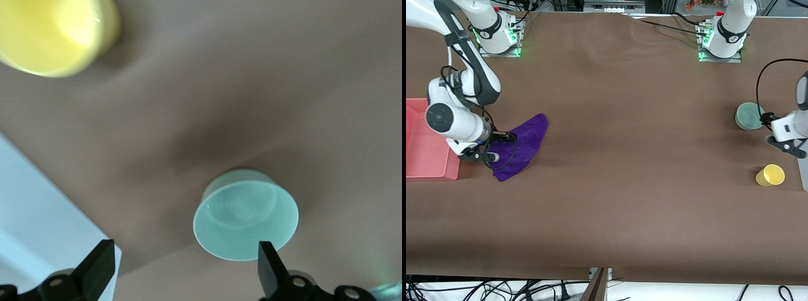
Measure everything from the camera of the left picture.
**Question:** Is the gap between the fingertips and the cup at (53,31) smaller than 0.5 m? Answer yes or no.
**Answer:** yes

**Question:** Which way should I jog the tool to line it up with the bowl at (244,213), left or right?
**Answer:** right

